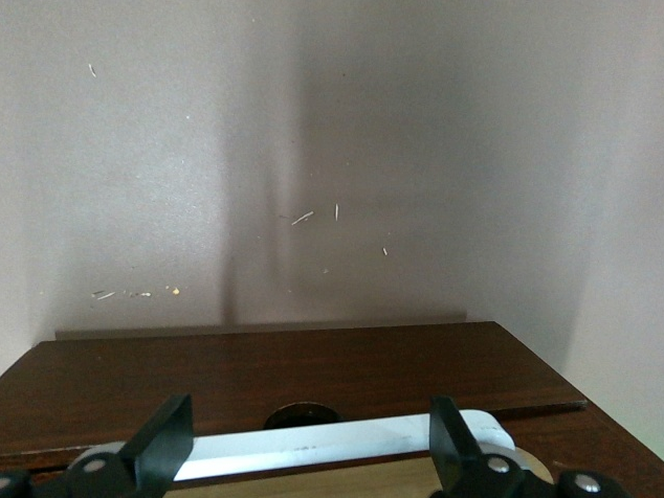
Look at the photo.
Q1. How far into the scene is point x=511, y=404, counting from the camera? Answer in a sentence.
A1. The distance between the camera and point x=511, y=404 comes out to 22.2 cm.

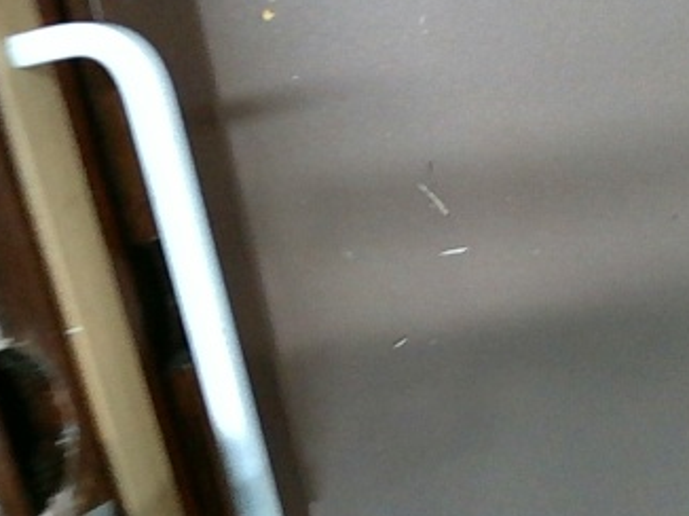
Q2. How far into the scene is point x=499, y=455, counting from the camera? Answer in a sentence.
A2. The distance between the camera and point x=499, y=455 comes out to 37.5 cm.

